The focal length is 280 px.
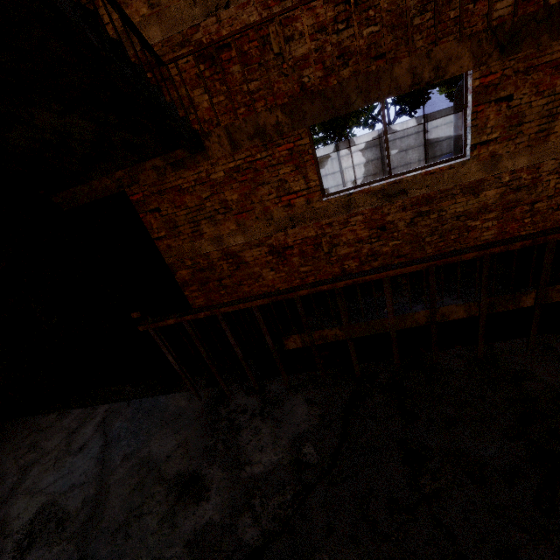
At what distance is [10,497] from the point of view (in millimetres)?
2004

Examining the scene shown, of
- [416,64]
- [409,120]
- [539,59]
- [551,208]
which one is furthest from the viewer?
[409,120]

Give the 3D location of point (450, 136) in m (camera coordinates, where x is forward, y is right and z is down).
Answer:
(18.72, 11.38, -9.56)

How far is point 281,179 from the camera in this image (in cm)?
527

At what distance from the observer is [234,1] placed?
4.04 meters

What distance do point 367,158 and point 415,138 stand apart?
3219 millimetres

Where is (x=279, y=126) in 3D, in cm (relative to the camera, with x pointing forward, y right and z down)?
(341, -1, -187)

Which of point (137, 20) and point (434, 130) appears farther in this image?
point (434, 130)

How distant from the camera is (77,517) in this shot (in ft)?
5.69

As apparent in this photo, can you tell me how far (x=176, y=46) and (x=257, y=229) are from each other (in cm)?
318

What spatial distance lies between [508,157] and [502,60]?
4.81ft

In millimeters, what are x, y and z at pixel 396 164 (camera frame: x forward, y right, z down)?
(19891, 8298, -8174)

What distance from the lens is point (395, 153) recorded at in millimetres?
19531

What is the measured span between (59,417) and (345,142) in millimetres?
21003

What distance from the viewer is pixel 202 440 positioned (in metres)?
1.92

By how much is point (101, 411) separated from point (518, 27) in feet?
17.9

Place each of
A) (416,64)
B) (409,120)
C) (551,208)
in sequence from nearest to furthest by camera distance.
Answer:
(416,64), (551,208), (409,120)

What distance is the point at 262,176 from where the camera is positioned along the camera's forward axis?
5.26m

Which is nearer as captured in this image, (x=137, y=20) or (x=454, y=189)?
(x=137, y=20)

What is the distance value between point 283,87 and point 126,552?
5.55m

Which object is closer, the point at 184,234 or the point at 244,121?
the point at 244,121

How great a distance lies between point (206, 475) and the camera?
1.71 m

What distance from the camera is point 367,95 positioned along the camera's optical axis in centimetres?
320
